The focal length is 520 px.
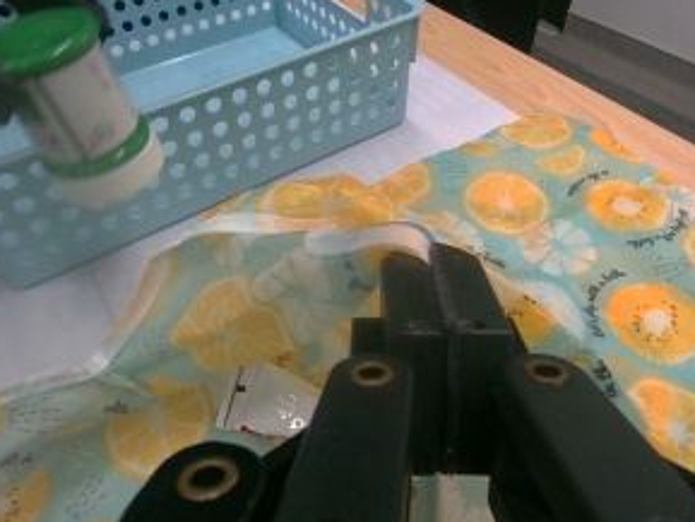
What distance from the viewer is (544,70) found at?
450 millimetres

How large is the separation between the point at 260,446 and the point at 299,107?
0.19 metres

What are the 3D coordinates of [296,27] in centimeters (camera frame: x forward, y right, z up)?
(45.6, -4.3, 20.3)

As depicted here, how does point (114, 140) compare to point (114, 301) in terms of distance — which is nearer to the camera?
point (114, 140)

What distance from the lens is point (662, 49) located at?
1.49m

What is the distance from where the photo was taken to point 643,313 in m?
0.25

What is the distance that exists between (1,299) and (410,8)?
11.46 inches

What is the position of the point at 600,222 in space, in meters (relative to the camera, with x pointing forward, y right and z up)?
(0.293, 0.146, 0.022)

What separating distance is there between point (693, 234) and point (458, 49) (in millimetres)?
289

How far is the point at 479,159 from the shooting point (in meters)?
0.33

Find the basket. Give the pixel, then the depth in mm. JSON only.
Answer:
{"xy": [268, 104], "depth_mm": 301}

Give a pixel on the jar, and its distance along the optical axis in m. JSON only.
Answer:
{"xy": [75, 90], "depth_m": 0.159}

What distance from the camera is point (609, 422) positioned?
0.06m

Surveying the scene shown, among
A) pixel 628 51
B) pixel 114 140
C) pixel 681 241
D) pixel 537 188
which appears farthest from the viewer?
pixel 628 51

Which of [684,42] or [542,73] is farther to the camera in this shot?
[684,42]

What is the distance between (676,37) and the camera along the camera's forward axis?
1.44 meters

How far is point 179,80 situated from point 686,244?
384 mm

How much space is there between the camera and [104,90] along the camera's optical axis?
16.7 cm

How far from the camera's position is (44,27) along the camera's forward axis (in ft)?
0.54
